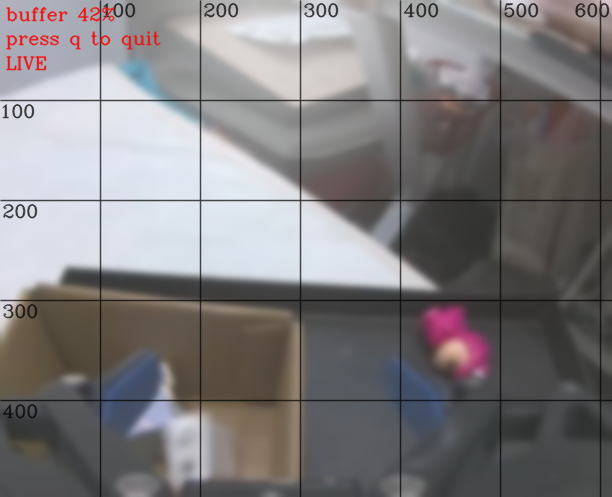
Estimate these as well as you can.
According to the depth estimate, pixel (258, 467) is 23.4 cm from the camera.
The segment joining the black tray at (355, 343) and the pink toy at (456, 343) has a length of 7.3 cm.
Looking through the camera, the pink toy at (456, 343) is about 29.2 cm away.
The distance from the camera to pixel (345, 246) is 38.9 cm.
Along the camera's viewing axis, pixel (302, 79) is 67.3 cm out.
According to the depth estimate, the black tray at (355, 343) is 31.7 cm from the camera.
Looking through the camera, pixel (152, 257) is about 35.2 cm away.
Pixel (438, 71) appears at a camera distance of 67.2 cm.
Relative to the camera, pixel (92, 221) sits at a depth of 37.5 cm.
